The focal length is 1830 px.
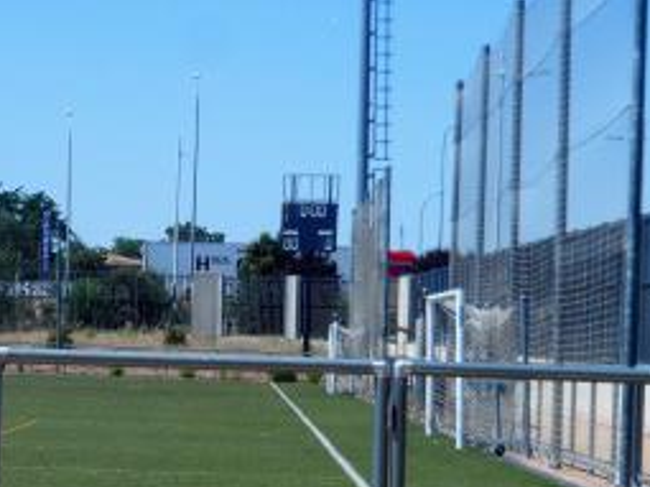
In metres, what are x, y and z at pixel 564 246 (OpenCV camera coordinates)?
(3.08, 0.04, 23.92)

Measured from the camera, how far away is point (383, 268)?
115 ft

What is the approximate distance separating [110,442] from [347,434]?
10.6 metres

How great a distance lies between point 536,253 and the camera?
25868mm

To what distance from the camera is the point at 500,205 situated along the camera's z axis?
29024 millimetres

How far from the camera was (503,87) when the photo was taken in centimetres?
2917

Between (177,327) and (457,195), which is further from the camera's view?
(177,327)

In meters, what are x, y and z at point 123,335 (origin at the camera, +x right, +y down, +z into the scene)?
(-6.31, 2.88, 57.02)

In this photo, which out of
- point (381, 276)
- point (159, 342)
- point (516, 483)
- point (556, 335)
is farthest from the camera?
point (159, 342)

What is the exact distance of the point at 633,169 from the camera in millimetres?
20821

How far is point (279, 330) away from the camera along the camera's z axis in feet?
196

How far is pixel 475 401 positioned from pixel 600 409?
6.06ft

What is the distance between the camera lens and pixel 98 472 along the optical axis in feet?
39.9

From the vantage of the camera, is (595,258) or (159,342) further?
(159,342)

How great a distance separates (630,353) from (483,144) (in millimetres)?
11209

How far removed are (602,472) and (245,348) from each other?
37.4 metres

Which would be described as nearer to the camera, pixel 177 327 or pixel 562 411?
pixel 562 411

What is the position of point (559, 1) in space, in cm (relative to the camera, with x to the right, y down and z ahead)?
(307, -318, 2448)

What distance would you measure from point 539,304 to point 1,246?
36.0 meters

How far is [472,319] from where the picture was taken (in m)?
28.7

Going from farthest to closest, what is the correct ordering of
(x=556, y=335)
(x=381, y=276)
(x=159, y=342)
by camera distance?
(x=159, y=342) > (x=381, y=276) > (x=556, y=335)

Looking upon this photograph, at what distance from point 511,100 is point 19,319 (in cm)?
3026

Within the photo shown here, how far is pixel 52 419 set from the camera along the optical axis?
12359 millimetres
